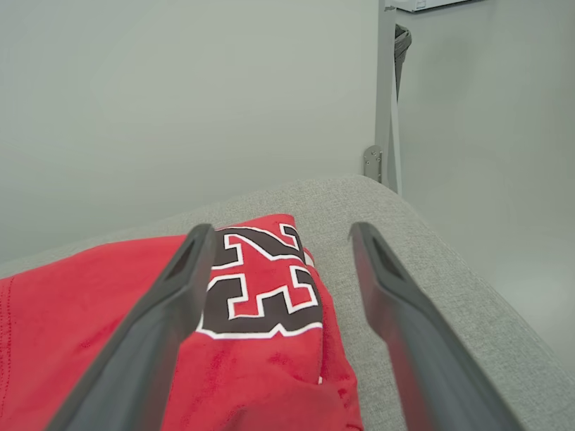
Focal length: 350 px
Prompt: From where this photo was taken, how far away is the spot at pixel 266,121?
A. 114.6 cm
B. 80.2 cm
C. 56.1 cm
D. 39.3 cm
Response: C

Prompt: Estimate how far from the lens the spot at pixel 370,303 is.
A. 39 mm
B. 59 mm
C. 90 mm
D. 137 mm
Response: C

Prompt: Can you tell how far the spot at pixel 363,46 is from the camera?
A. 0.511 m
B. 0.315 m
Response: A

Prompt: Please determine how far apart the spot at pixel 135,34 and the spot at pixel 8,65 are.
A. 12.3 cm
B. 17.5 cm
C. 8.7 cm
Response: B

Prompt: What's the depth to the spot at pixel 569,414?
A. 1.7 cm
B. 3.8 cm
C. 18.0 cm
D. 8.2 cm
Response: C

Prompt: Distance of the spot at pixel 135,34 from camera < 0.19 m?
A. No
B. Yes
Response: A

